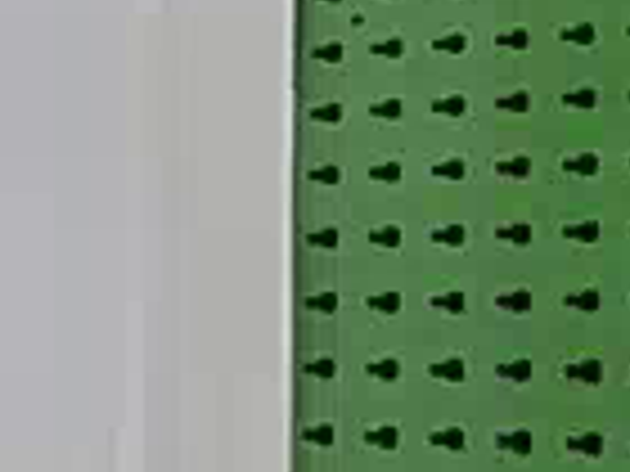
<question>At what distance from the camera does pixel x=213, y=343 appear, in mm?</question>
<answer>~669 millimeters</answer>
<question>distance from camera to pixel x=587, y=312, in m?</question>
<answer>~0.691 meters</answer>
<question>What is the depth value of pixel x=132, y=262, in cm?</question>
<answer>~58.3 centimeters</answer>
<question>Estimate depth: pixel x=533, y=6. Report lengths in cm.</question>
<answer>~73.1 centimeters</answer>
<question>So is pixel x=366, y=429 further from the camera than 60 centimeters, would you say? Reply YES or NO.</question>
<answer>YES</answer>
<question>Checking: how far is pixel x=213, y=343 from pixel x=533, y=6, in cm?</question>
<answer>~34.8 centimeters</answer>
